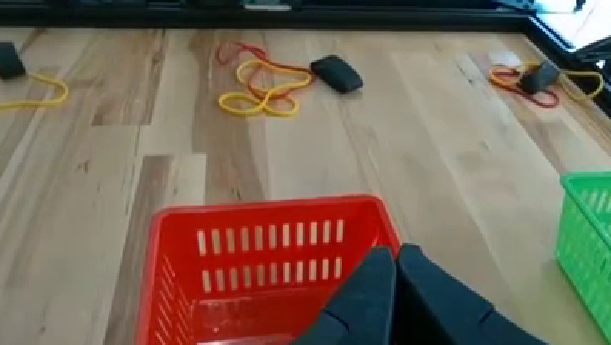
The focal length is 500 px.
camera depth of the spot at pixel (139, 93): 17 inches
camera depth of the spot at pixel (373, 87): 18 inches
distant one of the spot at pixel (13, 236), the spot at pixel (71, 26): The spot at pixel (71, 26)
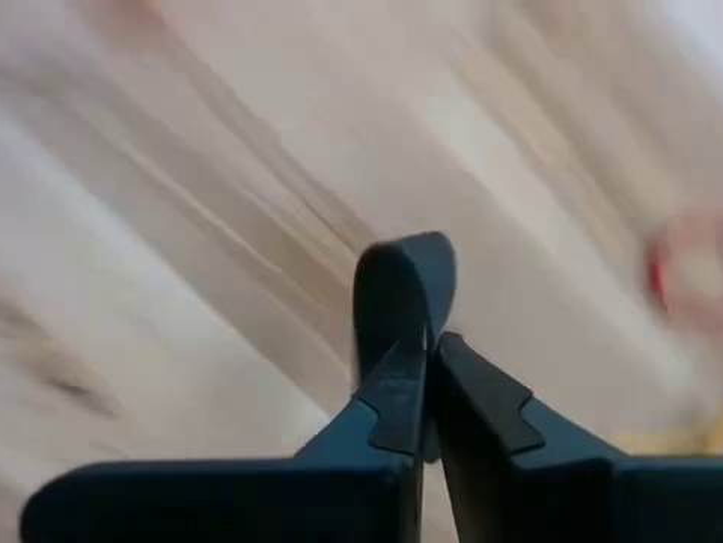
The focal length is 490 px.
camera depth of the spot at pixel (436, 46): 6 inches
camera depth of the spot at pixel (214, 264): 6 inches
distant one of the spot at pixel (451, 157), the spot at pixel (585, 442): The spot at pixel (451, 157)
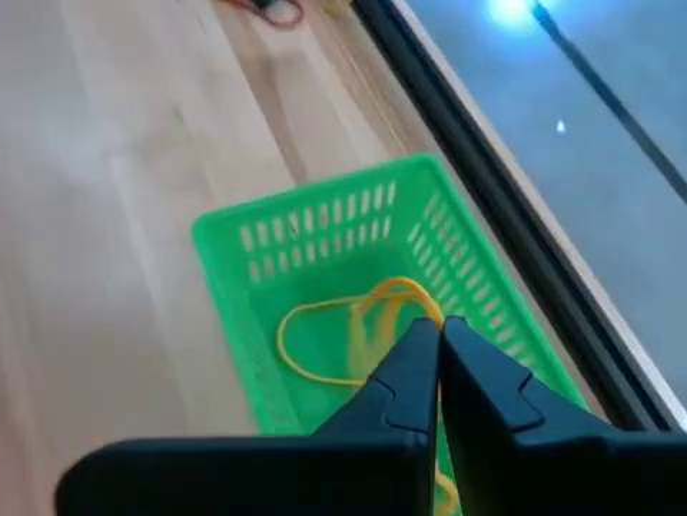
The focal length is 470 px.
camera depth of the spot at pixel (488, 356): 3 inches
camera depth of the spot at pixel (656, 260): 52 inches
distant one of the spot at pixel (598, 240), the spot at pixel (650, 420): The spot at pixel (598, 240)
